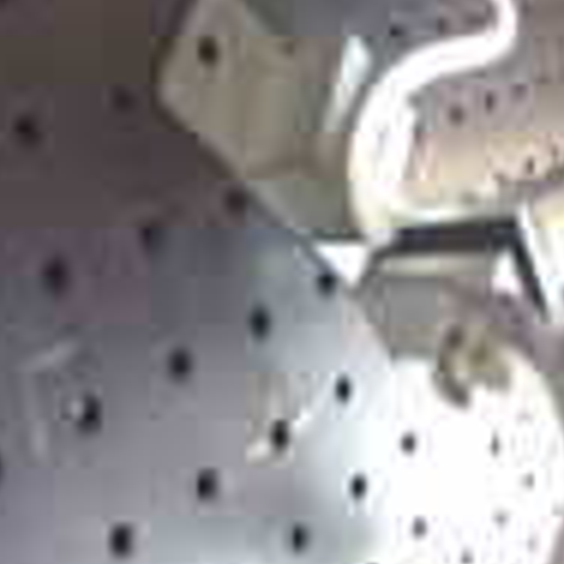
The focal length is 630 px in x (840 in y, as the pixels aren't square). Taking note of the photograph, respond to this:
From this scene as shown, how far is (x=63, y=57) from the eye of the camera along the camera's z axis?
0.422 feet

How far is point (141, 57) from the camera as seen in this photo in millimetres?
141

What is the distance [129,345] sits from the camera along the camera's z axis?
0.140 metres

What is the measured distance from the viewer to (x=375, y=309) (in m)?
0.148

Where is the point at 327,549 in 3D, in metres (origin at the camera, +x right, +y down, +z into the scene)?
(0.014, 0.059, 0.179)

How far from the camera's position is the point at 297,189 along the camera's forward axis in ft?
0.507

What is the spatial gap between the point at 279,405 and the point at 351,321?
31mm

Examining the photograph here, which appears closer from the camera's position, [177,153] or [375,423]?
[177,153]

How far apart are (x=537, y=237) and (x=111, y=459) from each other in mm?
99

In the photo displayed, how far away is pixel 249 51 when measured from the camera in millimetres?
156

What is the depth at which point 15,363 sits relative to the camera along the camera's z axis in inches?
4.86

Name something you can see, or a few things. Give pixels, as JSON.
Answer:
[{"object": "cable", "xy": [447, 57]}]

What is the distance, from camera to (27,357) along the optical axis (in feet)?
0.410

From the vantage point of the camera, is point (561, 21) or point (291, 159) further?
point (561, 21)

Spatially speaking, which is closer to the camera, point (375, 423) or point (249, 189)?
point (249, 189)

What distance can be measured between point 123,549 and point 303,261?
74 mm

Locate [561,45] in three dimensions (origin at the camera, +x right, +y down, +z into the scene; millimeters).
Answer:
(133, -84, 273)

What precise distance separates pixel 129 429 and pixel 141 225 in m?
0.035
